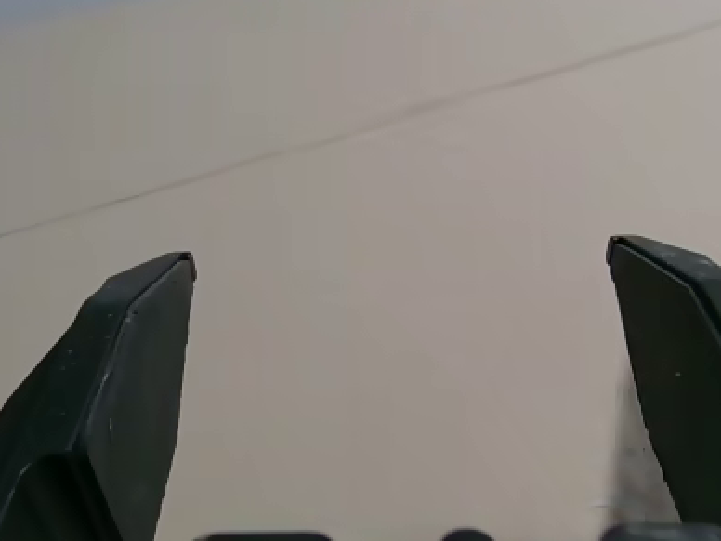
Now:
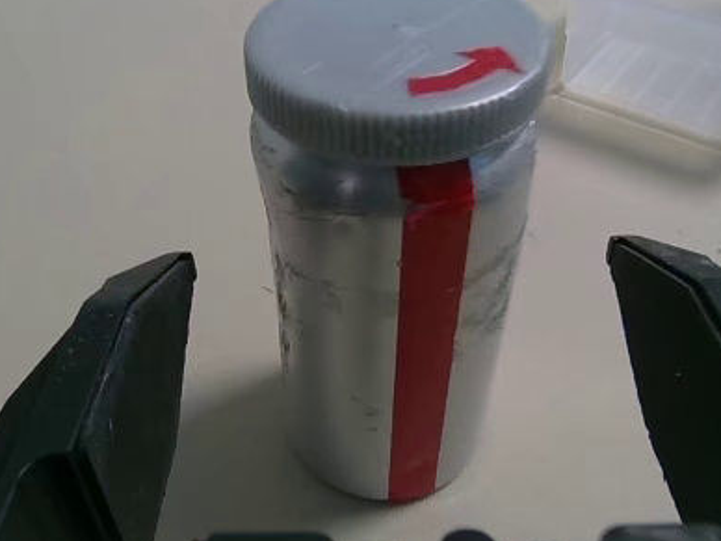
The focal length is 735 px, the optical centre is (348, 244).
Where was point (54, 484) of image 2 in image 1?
on the gripper
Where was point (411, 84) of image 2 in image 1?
out of view
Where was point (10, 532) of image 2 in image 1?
on the gripper
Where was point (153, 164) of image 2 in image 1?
[462, 358]
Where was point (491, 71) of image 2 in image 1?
out of view
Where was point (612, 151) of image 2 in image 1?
out of view
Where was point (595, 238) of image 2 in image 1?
out of view
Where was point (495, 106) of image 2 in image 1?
out of view
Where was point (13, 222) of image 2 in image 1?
[350, 394]
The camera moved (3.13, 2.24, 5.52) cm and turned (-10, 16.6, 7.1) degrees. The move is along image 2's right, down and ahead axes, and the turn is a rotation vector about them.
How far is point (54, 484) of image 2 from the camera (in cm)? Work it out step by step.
Same point in image 1: it moves with the camera, so can't triangulate
Depth by eye: about 7.7 cm
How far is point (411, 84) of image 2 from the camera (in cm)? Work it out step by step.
Same point in image 1: out of view, so can't triangulate
Depth by eye: about 10.8 cm
